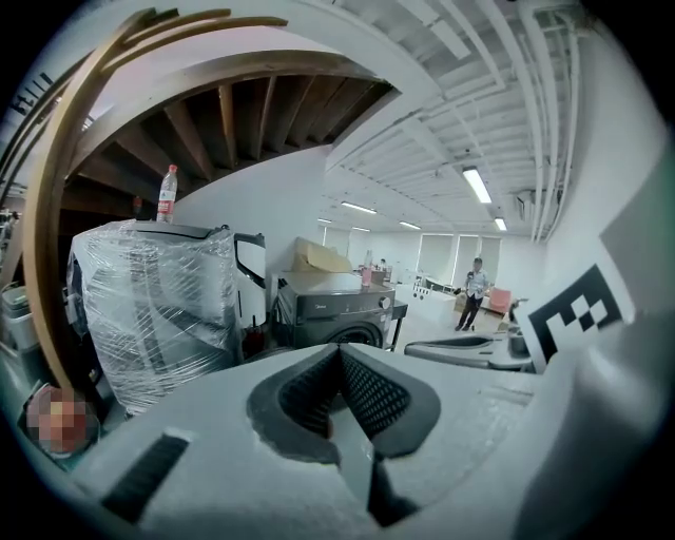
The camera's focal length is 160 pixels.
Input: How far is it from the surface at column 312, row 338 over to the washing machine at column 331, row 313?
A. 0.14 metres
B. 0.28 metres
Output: A
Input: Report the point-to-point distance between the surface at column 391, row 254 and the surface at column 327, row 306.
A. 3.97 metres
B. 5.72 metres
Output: B
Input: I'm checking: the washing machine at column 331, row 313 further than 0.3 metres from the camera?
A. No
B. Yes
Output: B
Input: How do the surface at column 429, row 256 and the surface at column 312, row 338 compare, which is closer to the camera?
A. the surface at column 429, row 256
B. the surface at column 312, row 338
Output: B
